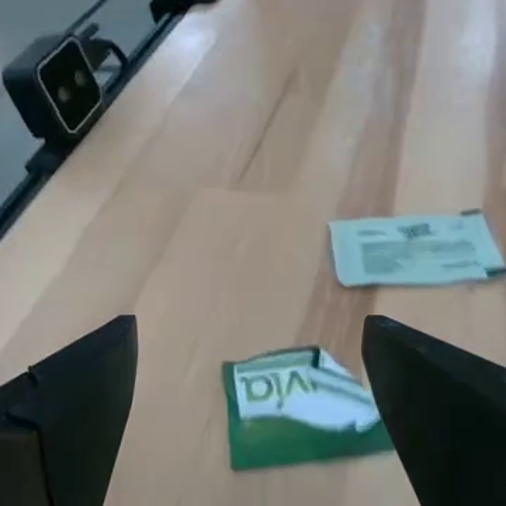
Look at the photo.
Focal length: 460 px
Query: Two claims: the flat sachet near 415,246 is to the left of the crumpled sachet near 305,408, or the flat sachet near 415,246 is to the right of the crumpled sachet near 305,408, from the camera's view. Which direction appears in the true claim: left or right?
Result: right
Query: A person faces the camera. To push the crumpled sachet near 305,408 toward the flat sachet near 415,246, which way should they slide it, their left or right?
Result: left
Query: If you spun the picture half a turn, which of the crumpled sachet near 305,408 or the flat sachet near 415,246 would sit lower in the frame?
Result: the flat sachet
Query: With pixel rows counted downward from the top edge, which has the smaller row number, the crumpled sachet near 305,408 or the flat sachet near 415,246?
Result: the flat sachet
